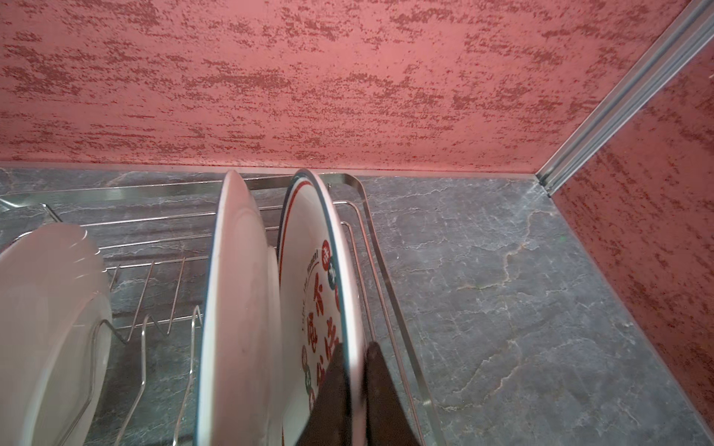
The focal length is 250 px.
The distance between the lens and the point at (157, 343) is 0.24 meters.
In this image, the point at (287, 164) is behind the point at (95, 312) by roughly 0.25 meters.
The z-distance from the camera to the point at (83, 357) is 0.16 meters.
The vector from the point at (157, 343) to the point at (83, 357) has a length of 0.09 meters.
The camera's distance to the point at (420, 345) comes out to 0.27 meters.
